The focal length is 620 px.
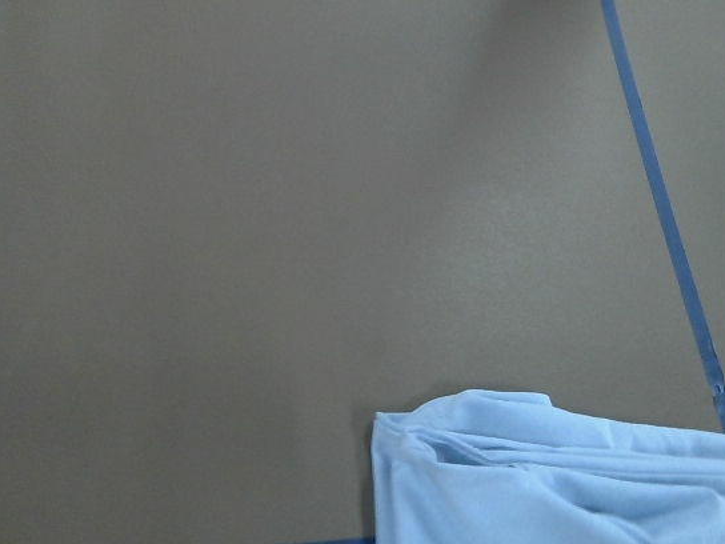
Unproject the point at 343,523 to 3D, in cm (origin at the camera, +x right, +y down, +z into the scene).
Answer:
(-0.8, 10.4, 25.6)

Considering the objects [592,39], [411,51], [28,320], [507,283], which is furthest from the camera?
[592,39]

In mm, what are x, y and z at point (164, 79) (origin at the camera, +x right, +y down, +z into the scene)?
(-104, -101, 330)

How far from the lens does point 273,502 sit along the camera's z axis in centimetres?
25.5

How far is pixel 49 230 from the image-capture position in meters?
0.288

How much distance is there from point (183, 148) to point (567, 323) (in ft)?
0.696

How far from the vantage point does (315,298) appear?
29.3 cm

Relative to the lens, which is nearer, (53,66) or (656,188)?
(53,66)

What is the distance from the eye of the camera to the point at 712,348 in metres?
0.318

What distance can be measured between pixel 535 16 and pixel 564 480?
0.924ft

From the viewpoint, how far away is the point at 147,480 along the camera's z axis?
0.251 m

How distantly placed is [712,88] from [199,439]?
0.373 m

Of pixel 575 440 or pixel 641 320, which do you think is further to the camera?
pixel 641 320

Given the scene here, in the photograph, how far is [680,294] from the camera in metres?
0.328

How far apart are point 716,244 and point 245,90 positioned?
0.275 metres

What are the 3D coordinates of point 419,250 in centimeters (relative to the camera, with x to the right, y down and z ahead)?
(2.9, -1.1, 31.2)

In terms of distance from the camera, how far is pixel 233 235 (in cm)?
30.0

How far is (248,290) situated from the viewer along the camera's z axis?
0.290 m

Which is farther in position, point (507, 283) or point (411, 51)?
point (411, 51)

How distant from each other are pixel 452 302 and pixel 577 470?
0.096 m

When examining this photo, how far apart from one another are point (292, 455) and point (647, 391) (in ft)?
0.577

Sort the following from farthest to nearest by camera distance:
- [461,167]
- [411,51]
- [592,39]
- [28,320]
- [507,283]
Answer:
[592,39]
[411,51]
[461,167]
[507,283]
[28,320]

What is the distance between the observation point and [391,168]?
32.9 centimetres
